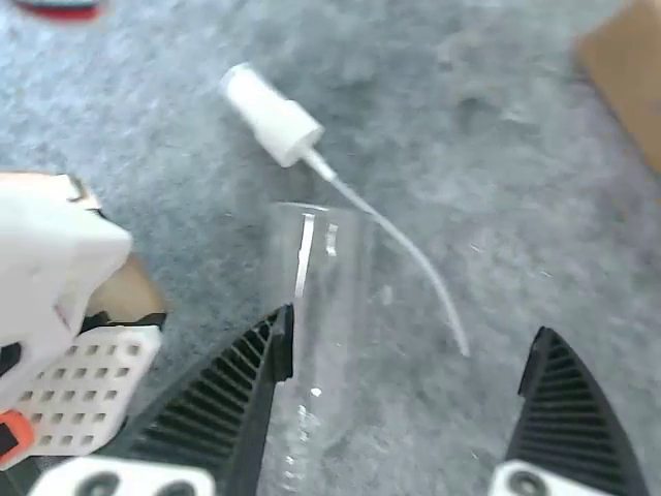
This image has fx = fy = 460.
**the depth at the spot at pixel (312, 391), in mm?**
I'd say 212 mm.

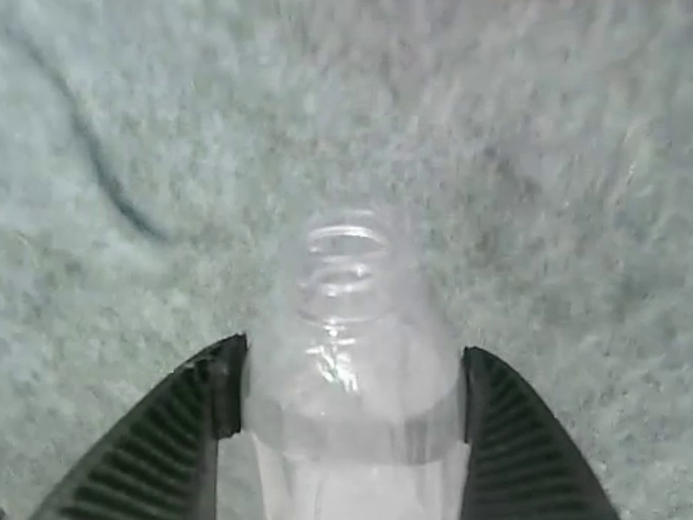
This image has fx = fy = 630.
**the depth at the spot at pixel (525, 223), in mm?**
I'd say 216 mm.

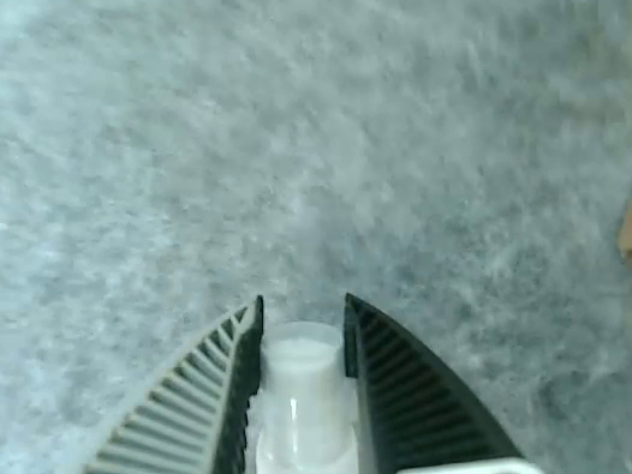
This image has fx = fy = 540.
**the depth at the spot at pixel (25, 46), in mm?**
I'd say 179 mm.

